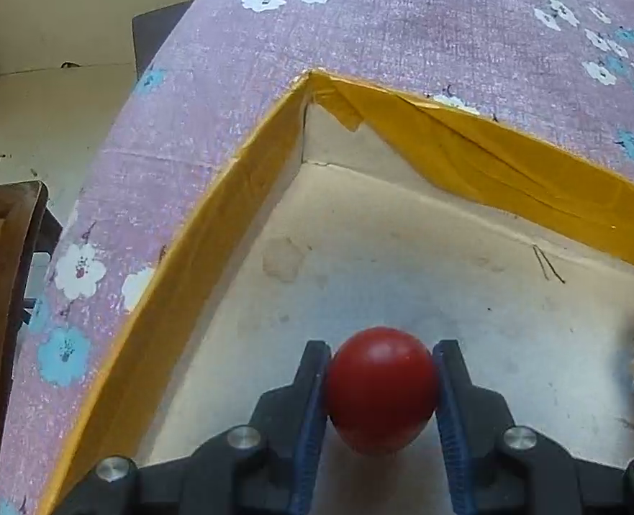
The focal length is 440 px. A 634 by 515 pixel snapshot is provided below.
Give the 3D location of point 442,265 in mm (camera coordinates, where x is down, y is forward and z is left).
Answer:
(3, 155, -45)

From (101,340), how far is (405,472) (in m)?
0.109

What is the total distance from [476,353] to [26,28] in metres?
1.730

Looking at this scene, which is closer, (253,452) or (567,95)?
(253,452)

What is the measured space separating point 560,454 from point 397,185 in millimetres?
120

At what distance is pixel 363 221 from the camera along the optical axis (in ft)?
0.530

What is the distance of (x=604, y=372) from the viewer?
135mm

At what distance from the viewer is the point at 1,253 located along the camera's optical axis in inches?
18.62

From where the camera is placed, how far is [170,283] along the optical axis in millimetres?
109

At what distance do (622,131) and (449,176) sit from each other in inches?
5.24

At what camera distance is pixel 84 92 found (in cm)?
129.6

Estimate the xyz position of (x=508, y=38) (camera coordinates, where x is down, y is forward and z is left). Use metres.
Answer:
(-0.135, 0.229, -0.114)

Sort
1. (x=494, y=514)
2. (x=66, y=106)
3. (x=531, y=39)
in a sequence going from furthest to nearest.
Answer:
(x=66, y=106) > (x=531, y=39) > (x=494, y=514)

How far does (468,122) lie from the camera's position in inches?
5.34

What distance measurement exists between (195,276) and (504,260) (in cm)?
11.0

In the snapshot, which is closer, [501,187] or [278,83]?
[501,187]

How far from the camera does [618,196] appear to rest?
0.432 feet

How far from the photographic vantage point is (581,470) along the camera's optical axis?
67 millimetres

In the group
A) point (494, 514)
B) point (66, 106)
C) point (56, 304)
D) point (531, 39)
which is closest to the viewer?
point (494, 514)

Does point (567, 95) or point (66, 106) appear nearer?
point (567, 95)

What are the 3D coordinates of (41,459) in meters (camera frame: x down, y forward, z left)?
(0.069, 0.120, 0.098)

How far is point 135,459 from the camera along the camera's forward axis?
4.42 inches

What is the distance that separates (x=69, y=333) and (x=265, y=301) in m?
0.075
